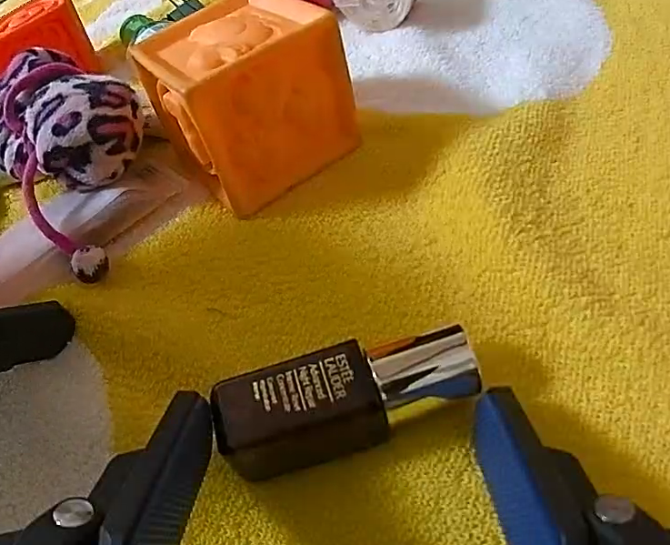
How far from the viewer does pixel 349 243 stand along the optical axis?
0.166 m

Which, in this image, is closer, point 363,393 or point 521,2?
point 363,393

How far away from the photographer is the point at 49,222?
0.185 m

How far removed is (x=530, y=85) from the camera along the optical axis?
0.198 metres

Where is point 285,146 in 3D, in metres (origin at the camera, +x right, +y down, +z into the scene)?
(-0.016, -0.040, 0.175)

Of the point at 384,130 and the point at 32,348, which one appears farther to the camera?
the point at 384,130

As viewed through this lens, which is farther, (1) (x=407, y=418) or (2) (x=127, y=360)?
(2) (x=127, y=360)

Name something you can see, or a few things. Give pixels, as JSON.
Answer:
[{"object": "squat dark glass bottle", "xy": [299, 408]}]

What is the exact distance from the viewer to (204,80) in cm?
14.7

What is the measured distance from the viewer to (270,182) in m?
0.179

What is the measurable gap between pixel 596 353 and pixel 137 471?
0.107 m

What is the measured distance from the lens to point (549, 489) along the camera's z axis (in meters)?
0.080

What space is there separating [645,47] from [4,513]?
0.972 ft

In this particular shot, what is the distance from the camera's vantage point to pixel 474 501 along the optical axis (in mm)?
112

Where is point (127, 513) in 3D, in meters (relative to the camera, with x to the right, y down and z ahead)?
(-0.031, 0.036, 0.074)

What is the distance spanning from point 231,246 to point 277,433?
0.257ft

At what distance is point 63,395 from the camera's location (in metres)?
0.150
